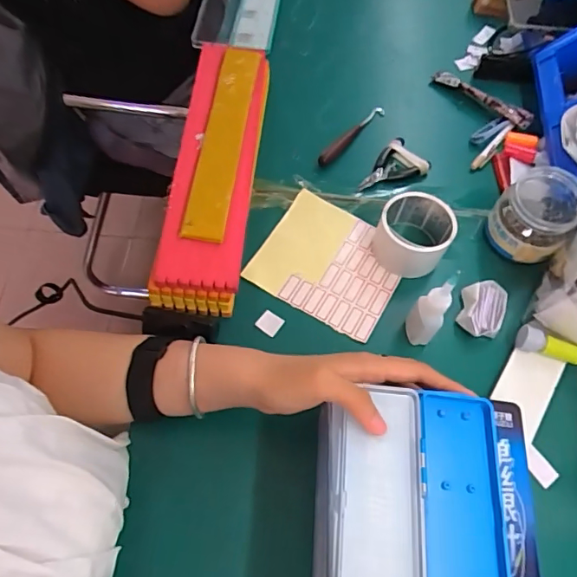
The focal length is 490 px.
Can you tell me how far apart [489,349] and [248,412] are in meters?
0.249

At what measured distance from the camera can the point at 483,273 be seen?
542mm

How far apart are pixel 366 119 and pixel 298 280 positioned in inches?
10.42

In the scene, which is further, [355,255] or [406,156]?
[406,156]

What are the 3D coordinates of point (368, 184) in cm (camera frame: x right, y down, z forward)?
(9.5, -12.3, 58.9)

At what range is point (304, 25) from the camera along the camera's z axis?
0.716m

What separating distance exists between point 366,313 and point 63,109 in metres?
0.630

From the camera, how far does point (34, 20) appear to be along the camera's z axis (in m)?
0.734

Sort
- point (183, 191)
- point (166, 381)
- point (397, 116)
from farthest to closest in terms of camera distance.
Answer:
point (397, 116) > point (183, 191) > point (166, 381)

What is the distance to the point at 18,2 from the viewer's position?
2.355ft

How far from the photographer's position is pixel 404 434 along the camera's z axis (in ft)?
1.160

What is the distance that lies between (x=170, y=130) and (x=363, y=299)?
21.75 inches

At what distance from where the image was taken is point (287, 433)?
448 millimetres

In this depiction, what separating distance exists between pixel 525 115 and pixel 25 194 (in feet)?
3.065

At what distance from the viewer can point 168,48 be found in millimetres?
794

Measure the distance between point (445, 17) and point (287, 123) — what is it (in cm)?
46.3

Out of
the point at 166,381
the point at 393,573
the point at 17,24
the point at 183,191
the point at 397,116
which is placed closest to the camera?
the point at 393,573

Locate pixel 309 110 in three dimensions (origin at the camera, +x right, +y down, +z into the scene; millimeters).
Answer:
(29, -241, 669)

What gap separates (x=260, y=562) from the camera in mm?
443

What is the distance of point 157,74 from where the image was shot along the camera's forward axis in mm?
821

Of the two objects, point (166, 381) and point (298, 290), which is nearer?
point (166, 381)

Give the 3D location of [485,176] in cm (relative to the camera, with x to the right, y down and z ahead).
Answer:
(24.4, -13.9, 61.2)
